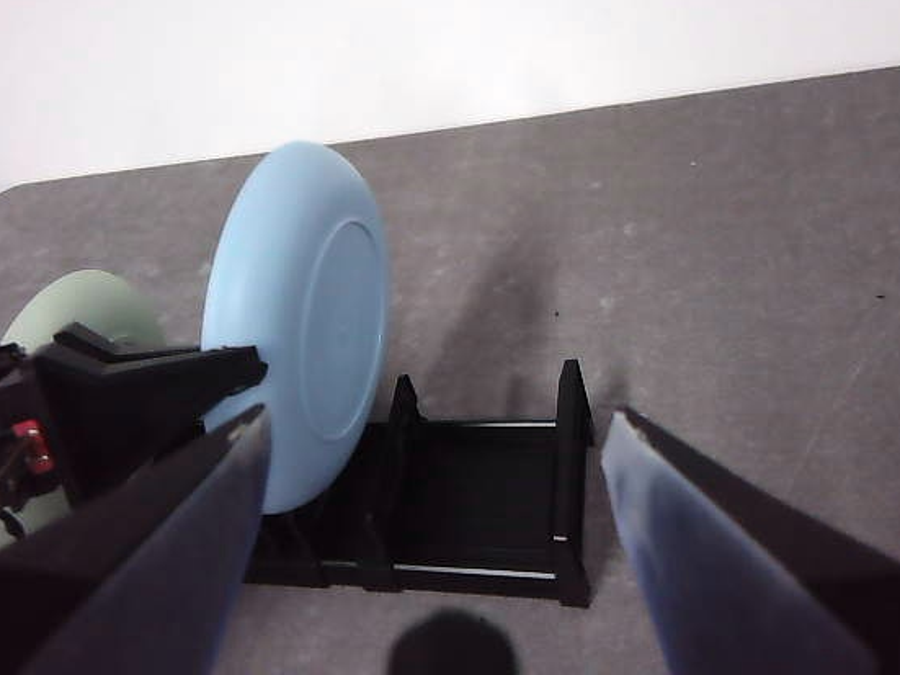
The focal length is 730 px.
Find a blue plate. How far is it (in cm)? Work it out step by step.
Pixel: (306, 324)
Edges: (272, 514), (315, 144)
Apparent size = sqrt((315 - 272)^2 + (514 - 144)^2) = 372 px
Actual size ≈ 19.5 cm
Depth = focal length * actual size / apparent size = 730 * 19.5 / 372 = 38.3 cm
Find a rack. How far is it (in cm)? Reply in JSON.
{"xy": [477, 504], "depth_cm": 48.0}
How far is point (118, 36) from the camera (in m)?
0.834
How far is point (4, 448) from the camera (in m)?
0.309
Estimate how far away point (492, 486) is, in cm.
48.6
